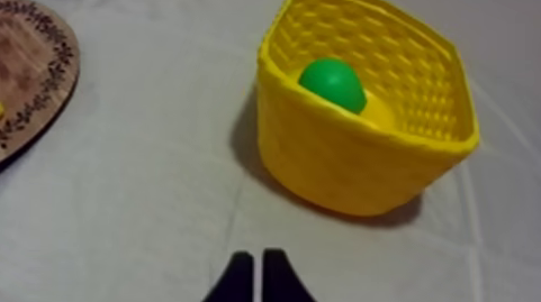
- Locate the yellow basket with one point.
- 358,165
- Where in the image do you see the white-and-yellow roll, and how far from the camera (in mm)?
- No white-and-yellow roll in view, so I can't say.
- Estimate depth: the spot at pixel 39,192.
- 283 mm
